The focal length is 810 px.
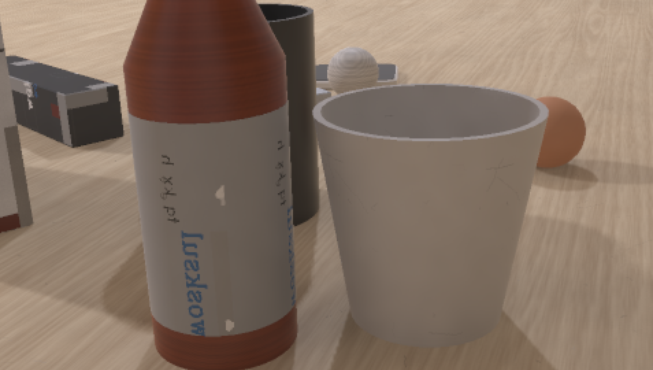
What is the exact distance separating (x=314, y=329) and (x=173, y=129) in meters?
0.104

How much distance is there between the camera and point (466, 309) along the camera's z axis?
11.66 inches

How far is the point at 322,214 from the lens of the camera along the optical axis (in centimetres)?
43.3

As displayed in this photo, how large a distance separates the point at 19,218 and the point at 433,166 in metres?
0.253

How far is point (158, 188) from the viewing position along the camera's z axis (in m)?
0.270

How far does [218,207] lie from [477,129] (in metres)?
0.123

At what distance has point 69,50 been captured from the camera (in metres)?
0.962

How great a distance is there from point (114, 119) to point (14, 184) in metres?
0.172

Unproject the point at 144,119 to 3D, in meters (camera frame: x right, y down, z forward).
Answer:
(-0.060, -0.021, 0.265)

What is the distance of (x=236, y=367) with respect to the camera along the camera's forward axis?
0.289 meters

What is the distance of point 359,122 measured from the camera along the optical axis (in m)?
0.335

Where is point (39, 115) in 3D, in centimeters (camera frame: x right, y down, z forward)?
(-21.4, -5.1, 59.6)

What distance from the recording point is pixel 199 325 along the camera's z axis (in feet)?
0.928

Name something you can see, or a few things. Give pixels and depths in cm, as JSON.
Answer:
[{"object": "cup", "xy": [429, 203], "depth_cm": 27.3}, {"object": "box", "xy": [65, 103], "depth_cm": 55.5}, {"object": "ball", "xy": [352, 70], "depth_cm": 65.4}, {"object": "bottle", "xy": [211, 154], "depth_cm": 26.2}]

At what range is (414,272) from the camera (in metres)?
0.287
